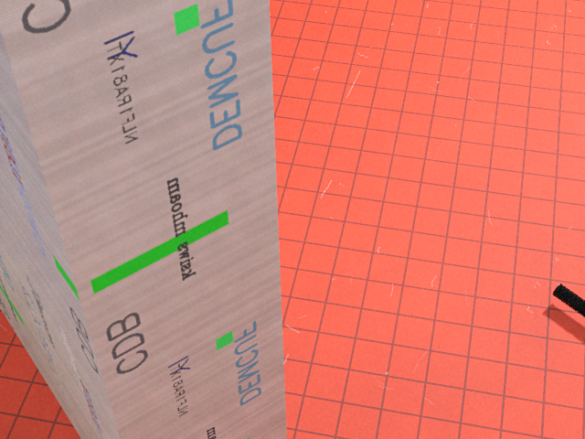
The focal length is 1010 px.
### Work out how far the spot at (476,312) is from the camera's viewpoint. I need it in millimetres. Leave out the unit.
406

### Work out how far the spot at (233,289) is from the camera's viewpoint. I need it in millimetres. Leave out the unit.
266

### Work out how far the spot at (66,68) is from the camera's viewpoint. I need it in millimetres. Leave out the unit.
186

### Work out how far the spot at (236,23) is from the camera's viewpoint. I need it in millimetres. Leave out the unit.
205

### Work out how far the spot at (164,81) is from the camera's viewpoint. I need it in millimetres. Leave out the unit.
203

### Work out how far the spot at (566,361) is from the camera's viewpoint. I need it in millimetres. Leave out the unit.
391

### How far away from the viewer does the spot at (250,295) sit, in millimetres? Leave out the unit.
273

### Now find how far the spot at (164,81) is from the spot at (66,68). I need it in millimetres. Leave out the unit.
23

